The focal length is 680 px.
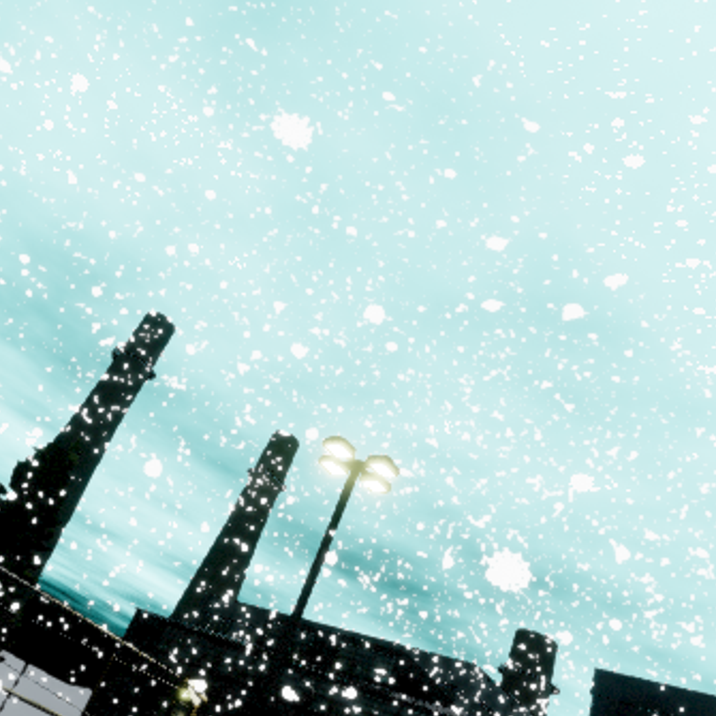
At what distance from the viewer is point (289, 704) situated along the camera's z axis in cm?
3563

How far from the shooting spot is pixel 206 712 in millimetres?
38206

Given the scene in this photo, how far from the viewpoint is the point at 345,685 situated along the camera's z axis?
1363 inches

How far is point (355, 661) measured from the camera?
3900 cm

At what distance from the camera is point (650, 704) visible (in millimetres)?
27462

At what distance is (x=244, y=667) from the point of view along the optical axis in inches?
1534

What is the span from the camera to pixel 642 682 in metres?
28.1

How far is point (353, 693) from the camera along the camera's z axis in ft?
34.9

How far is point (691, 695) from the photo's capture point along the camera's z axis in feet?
88.5
